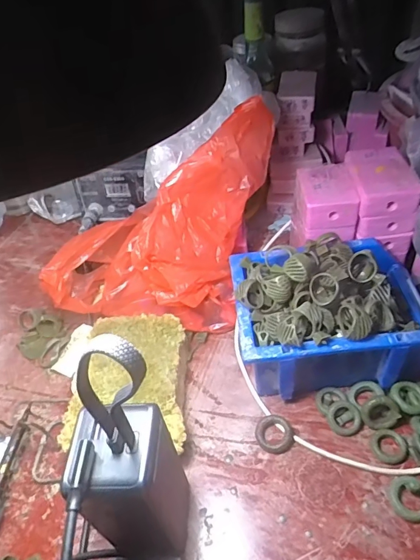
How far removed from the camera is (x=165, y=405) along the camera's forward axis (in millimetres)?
350

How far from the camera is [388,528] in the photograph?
0.31 m

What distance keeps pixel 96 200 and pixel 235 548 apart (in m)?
0.43

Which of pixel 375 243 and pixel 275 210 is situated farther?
pixel 275 210

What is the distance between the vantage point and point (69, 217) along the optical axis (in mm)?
589

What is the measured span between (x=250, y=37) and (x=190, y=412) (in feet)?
1.52

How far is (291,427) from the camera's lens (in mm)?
368

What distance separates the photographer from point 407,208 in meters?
0.39

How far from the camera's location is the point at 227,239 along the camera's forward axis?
434 mm

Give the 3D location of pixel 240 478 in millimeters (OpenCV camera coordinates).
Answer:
(24, 161, 348)

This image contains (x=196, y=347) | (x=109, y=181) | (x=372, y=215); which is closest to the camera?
(x=372, y=215)

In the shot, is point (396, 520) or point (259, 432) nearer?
point (396, 520)

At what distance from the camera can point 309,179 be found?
1.388ft

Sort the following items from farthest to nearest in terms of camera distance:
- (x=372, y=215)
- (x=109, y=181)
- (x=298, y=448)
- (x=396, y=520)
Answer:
1. (x=109, y=181)
2. (x=372, y=215)
3. (x=298, y=448)
4. (x=396, y=520)

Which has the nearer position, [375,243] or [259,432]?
[259,432]

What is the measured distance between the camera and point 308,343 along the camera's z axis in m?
0.34

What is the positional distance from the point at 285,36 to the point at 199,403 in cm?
52.9

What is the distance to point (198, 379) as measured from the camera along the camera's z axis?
16.37 inches

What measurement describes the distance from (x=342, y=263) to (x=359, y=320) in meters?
0.08

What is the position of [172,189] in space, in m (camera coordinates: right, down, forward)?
(-0.034, -0.082, 0.387)

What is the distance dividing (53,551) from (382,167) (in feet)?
1.38

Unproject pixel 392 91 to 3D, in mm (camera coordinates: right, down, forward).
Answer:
(227, -234, 531)

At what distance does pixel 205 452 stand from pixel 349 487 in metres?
0.12
